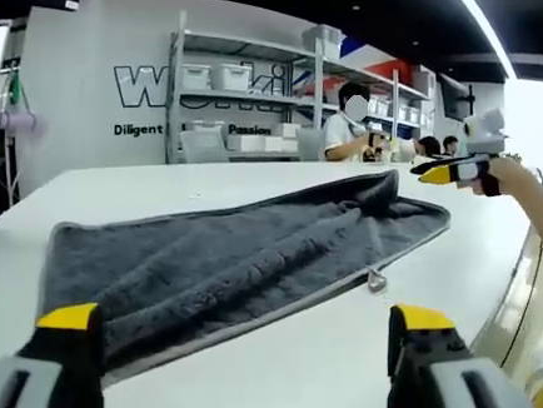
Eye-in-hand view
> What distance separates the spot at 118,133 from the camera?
approximately 222 cm
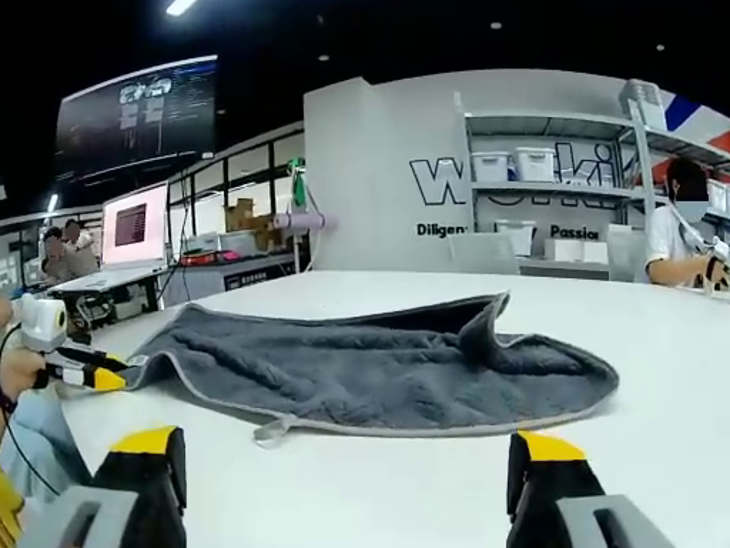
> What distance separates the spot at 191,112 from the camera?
approximately 66 cm
